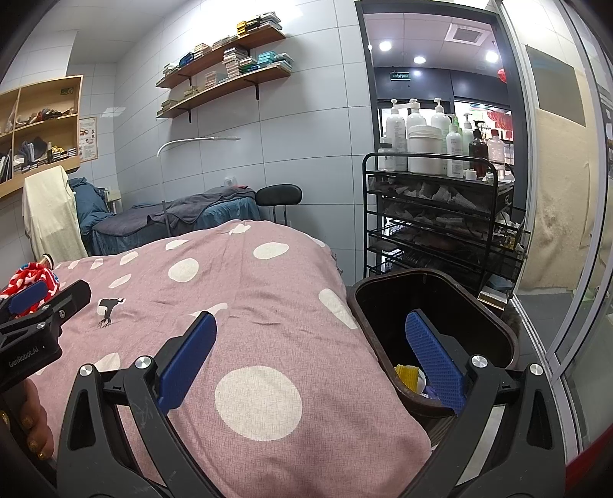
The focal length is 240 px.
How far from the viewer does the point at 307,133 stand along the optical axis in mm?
1343

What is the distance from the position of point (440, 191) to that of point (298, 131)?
1.052 m

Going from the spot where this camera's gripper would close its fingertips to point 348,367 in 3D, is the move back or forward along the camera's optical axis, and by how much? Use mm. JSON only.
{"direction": "forward", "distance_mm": 67}

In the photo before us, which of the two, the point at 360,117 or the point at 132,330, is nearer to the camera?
the point at 132,330

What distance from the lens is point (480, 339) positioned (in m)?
0.300

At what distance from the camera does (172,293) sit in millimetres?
378

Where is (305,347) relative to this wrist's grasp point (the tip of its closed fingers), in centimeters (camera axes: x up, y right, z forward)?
(-5.9, -0.6, 8.1)

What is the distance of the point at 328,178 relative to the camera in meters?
1.405

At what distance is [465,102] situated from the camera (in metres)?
3.054

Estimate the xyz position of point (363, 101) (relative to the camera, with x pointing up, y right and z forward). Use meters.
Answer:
(0.845, 0.299, 1.156)

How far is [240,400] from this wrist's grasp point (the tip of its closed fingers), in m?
0.102

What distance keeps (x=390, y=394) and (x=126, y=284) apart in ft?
1.748

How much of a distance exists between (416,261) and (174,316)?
28.33 inches

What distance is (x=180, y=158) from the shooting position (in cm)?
174.3

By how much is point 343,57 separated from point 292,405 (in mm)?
1575

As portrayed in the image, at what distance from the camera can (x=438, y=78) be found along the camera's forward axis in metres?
2.995

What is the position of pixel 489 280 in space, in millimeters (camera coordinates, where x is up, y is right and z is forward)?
(-110, 580, 605)

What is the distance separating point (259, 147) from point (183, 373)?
5.287ft

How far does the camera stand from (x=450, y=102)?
3.116 metres

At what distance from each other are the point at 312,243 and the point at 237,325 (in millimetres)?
291

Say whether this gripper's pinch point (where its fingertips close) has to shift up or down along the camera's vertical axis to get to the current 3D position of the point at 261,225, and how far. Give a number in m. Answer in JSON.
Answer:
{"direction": "up", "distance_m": 0.092}

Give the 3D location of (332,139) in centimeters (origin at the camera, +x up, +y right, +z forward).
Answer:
(64.5, 12.8, 130.4)

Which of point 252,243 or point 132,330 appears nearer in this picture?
point 132,330

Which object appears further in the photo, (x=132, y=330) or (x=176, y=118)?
(x=176, y=118)

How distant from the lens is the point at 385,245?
2.819ft

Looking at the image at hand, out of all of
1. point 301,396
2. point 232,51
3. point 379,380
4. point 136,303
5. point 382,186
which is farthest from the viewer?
point 232,51

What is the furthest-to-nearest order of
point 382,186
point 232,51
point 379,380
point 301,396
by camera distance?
point 232,51 > point 382,186 > point 379,380 > point 301,396
